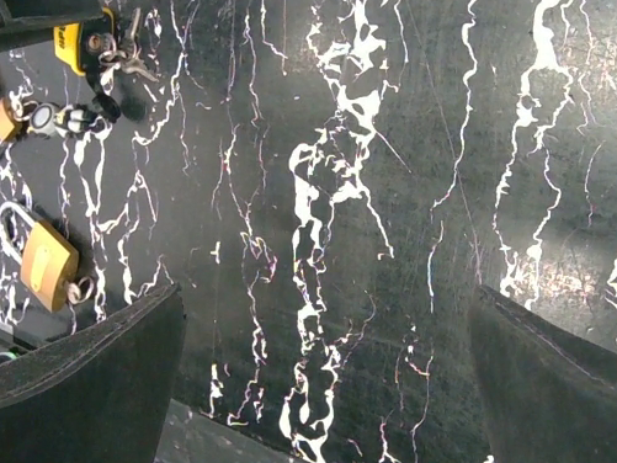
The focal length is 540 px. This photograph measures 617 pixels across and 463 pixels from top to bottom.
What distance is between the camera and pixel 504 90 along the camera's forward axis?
0.267 metres

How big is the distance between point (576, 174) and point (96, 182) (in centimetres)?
35.6

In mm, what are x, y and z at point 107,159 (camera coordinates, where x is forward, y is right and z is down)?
(430, -159, -57)

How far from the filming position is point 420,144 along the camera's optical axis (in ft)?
0.965

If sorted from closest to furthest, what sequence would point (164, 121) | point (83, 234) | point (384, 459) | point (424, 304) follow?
point (424, 304)
point (384, 459)
point (164, 121)
point (83, 234)

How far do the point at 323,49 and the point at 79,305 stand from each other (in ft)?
1.043

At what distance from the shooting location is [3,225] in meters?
0.517

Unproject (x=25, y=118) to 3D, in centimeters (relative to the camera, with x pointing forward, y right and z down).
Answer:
(45.7, -23.8, -9.5)

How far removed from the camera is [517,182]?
0.886ft

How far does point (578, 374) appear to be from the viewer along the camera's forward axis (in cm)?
8.3

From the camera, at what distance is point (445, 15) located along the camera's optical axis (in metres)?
0.277

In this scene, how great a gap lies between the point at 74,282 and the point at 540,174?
1.286ft

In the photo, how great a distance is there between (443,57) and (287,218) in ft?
0.452

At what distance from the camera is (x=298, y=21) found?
32.3 centimetres

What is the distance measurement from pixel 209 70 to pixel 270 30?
55 millimetres

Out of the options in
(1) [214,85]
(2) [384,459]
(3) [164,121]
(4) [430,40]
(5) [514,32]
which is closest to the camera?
(5) [514,32]

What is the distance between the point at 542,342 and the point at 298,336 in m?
0.269

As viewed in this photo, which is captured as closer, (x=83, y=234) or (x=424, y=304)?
(x=424, y=304)

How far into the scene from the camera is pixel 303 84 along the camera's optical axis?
0.327m

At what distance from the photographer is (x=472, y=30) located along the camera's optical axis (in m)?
0.270

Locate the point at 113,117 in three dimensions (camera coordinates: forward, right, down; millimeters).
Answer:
(414, -149, -87)

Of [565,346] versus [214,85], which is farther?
[214,85]
